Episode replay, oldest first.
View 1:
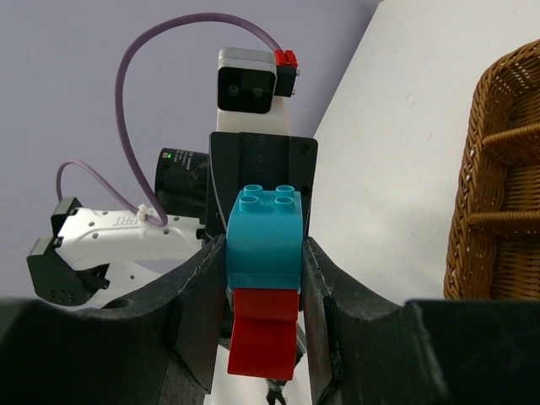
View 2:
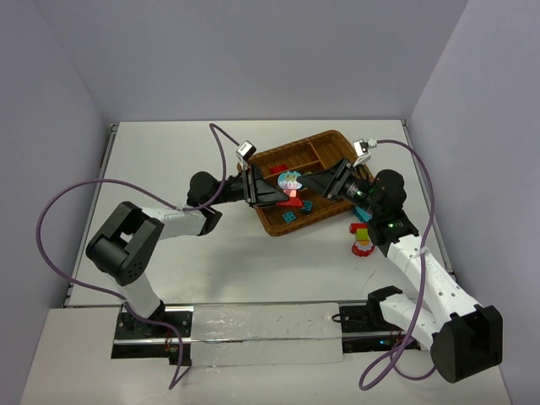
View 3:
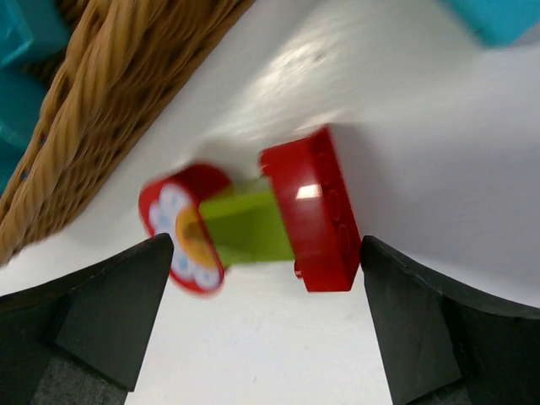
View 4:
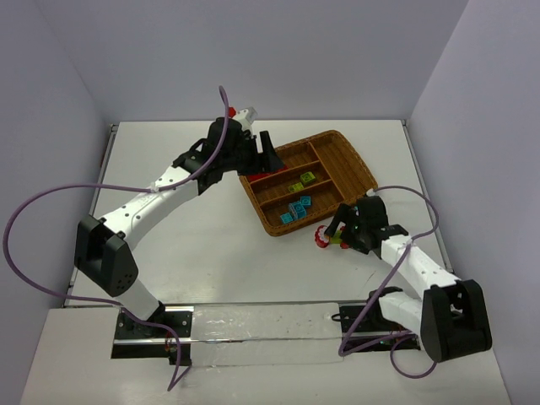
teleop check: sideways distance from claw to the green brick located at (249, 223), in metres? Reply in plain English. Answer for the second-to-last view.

The TCP must translate sideways to align with the green brick located at (249, 223), by 0.006 meters left.

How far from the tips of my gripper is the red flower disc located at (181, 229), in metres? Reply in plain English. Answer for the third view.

The distance from the fingertips to the red flower disc located at (181, 229) is 0.040 meters.

